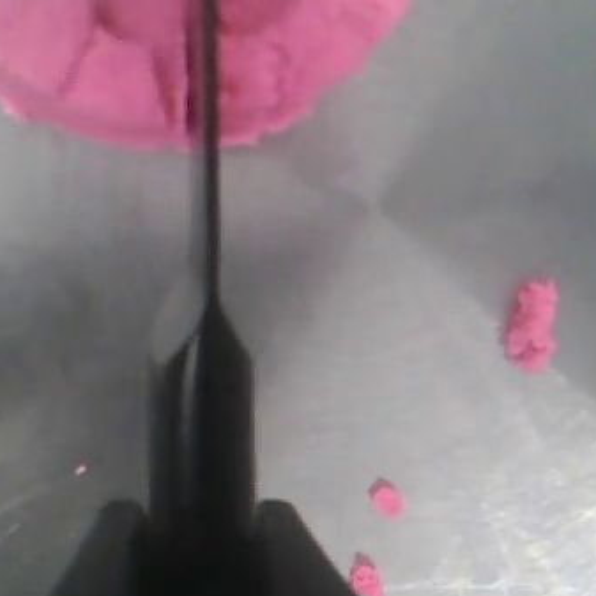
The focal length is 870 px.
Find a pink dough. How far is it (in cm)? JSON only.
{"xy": [529, 336], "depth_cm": 14.4}
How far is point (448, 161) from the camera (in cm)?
13.2
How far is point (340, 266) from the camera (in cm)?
13.6
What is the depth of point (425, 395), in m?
0.14
